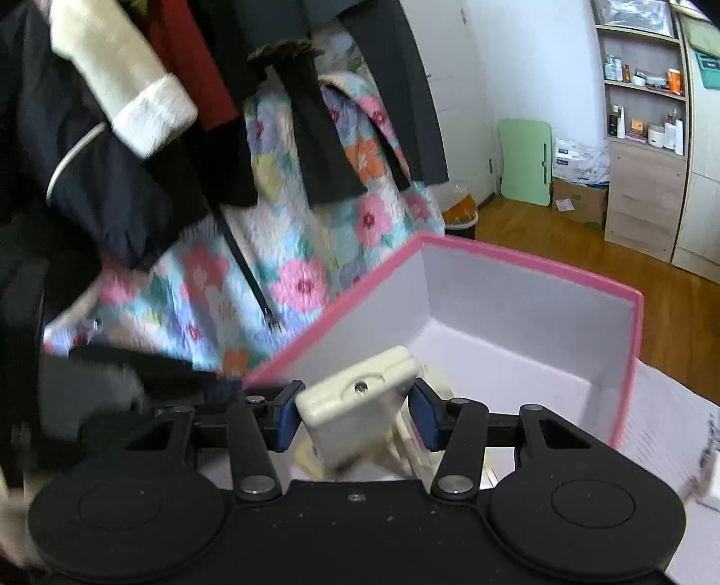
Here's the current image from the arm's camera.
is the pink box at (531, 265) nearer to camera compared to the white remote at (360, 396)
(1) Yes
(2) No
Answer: (2) No
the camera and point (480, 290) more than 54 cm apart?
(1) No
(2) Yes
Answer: (1) No
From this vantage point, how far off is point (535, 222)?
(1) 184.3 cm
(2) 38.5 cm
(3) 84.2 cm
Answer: (1) 184.3 cm
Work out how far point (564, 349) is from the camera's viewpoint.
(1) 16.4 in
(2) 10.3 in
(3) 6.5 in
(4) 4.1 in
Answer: (2) 10.3 in
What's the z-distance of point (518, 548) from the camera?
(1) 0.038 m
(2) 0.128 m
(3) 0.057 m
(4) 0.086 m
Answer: (1) 0.038 m
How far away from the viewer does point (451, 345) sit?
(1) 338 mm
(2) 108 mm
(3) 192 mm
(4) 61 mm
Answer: (1) 338 mm
